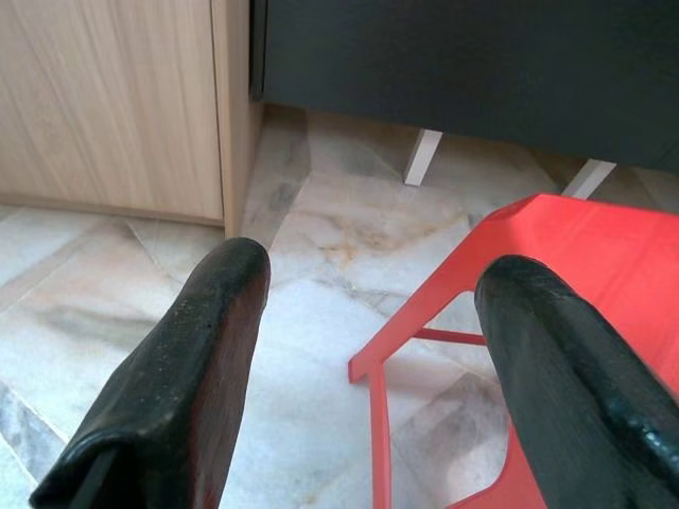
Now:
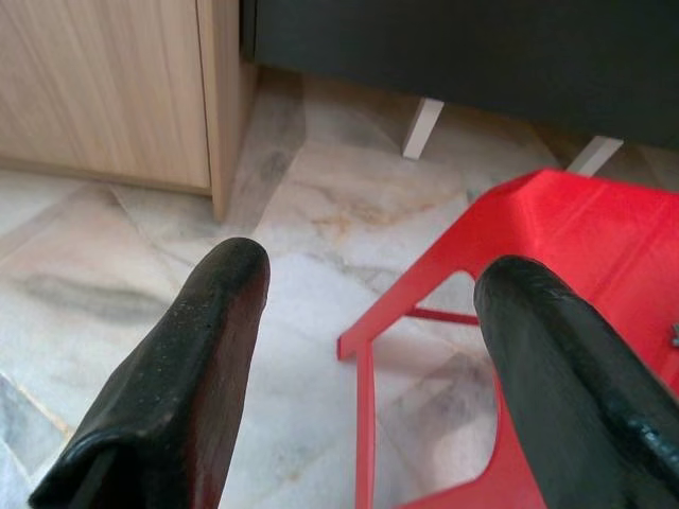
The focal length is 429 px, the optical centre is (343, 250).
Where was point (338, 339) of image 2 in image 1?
[349, 363]
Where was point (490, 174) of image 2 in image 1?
[490, 198]
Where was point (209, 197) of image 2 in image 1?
[222, 228]
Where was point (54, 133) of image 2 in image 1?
[77, 171]
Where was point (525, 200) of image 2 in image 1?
[524, 222]
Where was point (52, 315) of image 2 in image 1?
[72, 345]
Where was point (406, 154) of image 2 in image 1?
[408, 181]
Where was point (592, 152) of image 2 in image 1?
[586, 175]
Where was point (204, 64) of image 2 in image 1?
[219, 105]
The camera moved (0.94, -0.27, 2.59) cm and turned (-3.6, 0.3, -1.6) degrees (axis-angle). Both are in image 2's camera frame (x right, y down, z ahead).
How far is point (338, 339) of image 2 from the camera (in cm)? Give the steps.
Same point in image 1: (349, 363)
Lens distortion: small
With the camera's turn undone = (349, 363) rotated by (3.6, -0.3, 1.6) degrees = (344, 335)
Shift in x = 344 - 338 = 6 px, too small to triangulate
Depth ≈ 68.5 cm
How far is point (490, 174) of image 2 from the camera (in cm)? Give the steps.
Same point in image 1: (490, 198)
Lens distortion: small
With the camera's turn undone = (490, 198) rotated by (3.6, -0.3, 1.6) degrees = (491, 175)
Shift in x = 491 - 490 = 1 px, too small to triangulate
Depth ≈ 99.9 cm
